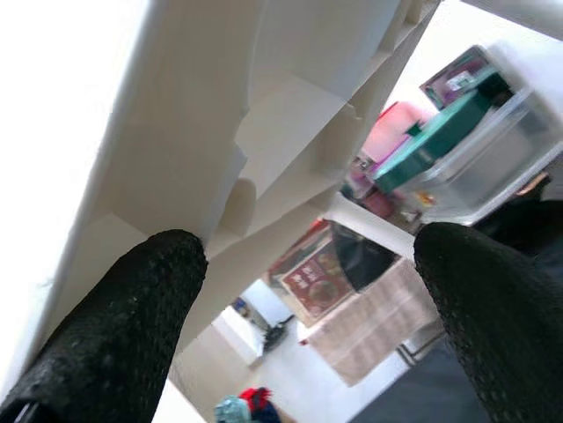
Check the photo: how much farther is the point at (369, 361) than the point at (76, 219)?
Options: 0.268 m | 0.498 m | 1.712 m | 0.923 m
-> 0.923 m
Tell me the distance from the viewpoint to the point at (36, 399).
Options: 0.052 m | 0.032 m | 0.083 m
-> 0.052 m
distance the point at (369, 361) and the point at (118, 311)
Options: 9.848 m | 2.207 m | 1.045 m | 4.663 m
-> 1.045 m
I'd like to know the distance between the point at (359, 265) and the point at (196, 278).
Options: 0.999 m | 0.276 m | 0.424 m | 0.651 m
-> 0.999 m
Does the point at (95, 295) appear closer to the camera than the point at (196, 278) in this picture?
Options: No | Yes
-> Yes
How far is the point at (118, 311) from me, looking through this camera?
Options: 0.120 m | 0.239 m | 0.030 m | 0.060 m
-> 0.060 m
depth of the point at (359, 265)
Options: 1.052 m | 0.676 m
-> 1.052 m
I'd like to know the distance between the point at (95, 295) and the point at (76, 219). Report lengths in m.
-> 0.014 m
